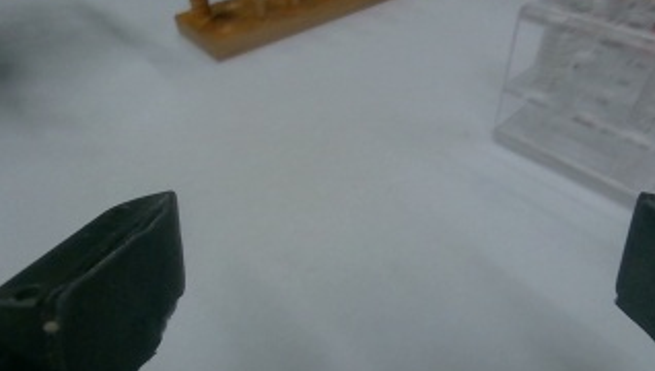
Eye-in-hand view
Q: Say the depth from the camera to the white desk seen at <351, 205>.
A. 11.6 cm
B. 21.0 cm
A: B.
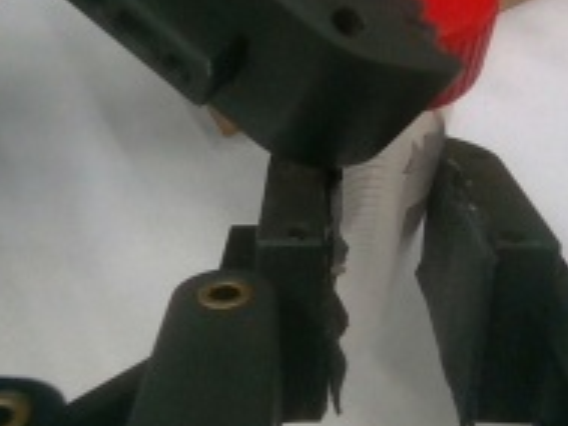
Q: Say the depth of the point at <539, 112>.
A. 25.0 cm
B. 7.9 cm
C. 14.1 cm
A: A.
